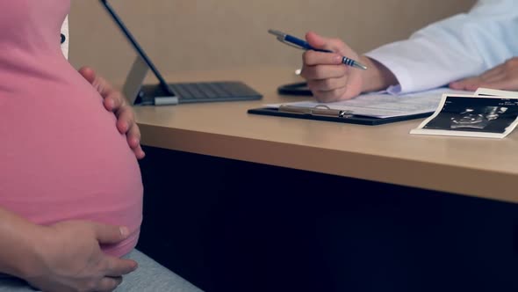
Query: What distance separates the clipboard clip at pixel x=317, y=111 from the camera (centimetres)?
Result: 137.9 centimetres
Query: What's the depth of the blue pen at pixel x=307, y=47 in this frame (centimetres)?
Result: 153.0 centimetres
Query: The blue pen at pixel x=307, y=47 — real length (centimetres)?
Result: 14.3 centimetres
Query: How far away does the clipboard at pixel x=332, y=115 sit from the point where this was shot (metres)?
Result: 1.363 metres
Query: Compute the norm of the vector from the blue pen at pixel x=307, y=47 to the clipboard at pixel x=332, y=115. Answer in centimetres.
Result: 19.5 centimetres
